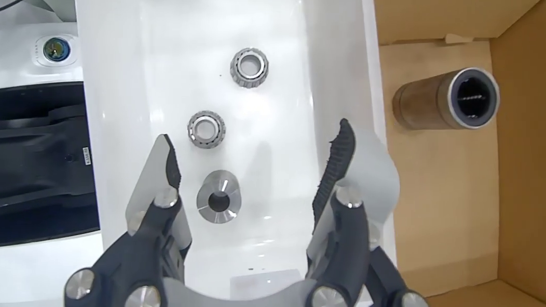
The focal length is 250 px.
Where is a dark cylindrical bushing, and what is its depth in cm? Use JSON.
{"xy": [460, 99], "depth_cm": 20.8}
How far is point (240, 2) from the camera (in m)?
0.250
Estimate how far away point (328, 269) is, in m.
0.066
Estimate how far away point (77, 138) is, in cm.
54.9
